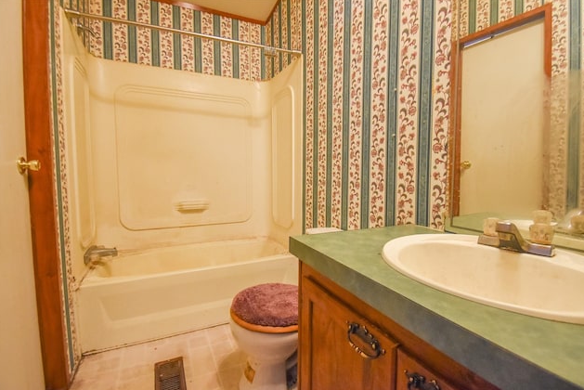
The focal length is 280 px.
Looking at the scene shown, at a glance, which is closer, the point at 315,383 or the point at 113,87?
the point at 315,383

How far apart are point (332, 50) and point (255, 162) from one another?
130 centimetres

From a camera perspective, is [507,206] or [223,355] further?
[223,355]

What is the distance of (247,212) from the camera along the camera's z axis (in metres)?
2.61

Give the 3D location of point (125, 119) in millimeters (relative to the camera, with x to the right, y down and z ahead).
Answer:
(-1306, -595, 2162)

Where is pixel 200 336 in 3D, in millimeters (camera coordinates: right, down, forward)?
(-564, 867, 1691)

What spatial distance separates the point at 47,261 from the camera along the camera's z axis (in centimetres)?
115

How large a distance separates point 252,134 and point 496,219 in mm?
2167

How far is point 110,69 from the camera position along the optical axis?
6.90ft

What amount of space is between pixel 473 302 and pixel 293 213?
169cm

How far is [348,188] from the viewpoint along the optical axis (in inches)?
57.8

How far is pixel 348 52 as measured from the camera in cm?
144

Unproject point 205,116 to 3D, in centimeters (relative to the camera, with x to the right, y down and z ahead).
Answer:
(-75, -69, 241)

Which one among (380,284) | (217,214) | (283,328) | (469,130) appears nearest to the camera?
(380,284)

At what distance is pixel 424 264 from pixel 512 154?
0.43 meters

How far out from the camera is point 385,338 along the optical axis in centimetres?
52

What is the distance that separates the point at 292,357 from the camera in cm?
130

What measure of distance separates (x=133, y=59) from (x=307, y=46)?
4.69ft

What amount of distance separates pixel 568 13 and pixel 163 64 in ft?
8.09

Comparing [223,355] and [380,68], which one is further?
[223,355]

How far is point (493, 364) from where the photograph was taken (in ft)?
1.12

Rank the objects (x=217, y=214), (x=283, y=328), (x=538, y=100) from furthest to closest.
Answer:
(x=217, y=214), (x=283, y=328), (x=538, y=100)

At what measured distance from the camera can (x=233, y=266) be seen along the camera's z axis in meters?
1.82
